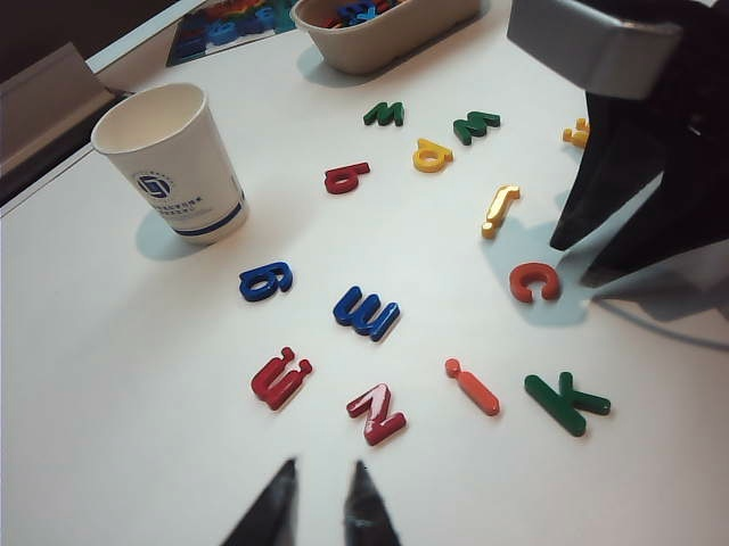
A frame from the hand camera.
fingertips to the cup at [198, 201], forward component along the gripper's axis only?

Roughly 24.0 cm

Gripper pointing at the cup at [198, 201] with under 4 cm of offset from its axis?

No

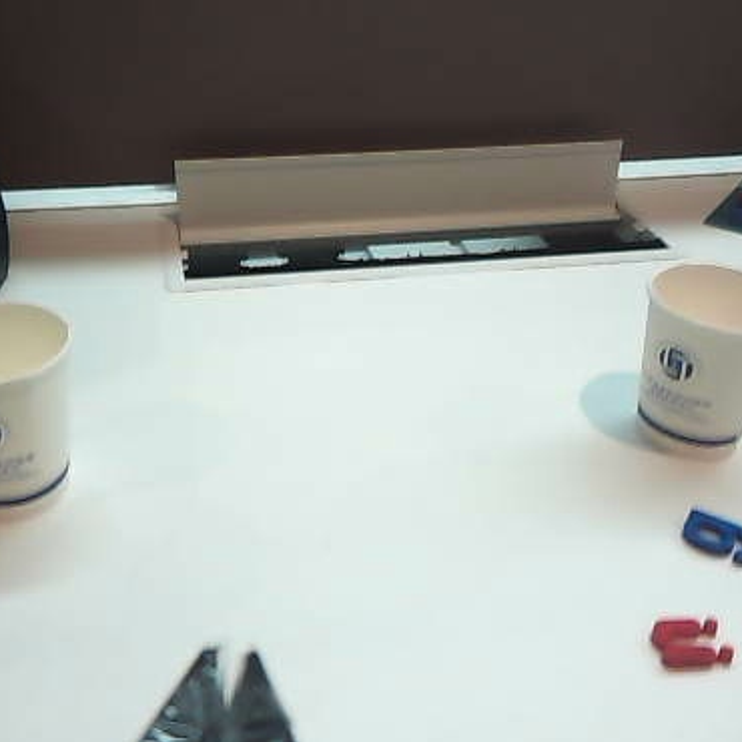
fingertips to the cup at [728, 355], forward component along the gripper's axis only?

Roughly 31.2 cm

